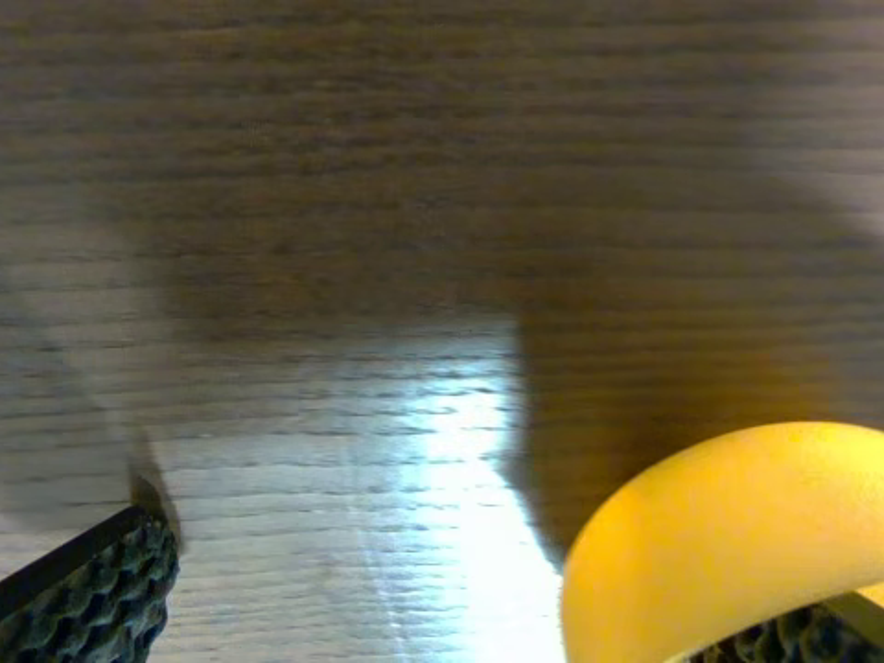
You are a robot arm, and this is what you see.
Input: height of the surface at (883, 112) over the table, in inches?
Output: 0.0
